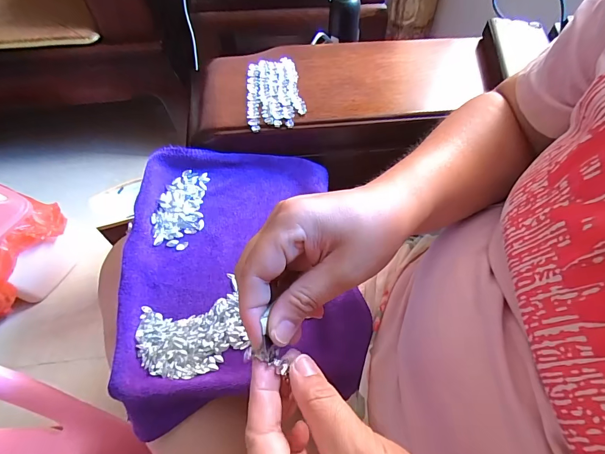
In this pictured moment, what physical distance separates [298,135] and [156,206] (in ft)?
0.558

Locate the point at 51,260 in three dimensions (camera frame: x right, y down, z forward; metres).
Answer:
(-0.697, 0.093, 0.953)

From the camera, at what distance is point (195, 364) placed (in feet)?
0.953

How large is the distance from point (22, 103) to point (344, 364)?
4.006 ft

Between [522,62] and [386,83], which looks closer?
[386,83]

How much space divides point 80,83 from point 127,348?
1.017 meters

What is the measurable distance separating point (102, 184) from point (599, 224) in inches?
52.96

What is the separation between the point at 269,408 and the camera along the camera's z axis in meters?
0.177

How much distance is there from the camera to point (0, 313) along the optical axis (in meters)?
0.885

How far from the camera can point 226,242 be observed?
34.7 centimetres

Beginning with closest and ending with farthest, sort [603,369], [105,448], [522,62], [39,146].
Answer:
1. [603,369]
2. [522,62]
3. [105,448]
4. [39,146]

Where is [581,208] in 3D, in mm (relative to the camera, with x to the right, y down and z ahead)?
(136, -9, 160)

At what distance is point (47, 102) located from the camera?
40.62 inches

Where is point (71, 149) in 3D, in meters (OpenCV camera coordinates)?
(-0.791, -0.266, 1.182)

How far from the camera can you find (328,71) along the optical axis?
0.424 metres

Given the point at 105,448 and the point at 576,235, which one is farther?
the point at 105,448

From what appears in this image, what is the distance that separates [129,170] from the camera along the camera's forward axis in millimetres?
1238

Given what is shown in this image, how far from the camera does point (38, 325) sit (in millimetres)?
914

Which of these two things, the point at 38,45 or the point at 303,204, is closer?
the point at 303,204

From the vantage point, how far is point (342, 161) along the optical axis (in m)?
0.422

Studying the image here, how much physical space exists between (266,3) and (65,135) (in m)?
0.814

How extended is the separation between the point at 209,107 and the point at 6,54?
0.899 metres

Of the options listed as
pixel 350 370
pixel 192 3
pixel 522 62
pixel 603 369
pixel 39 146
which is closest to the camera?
pixel 603 369
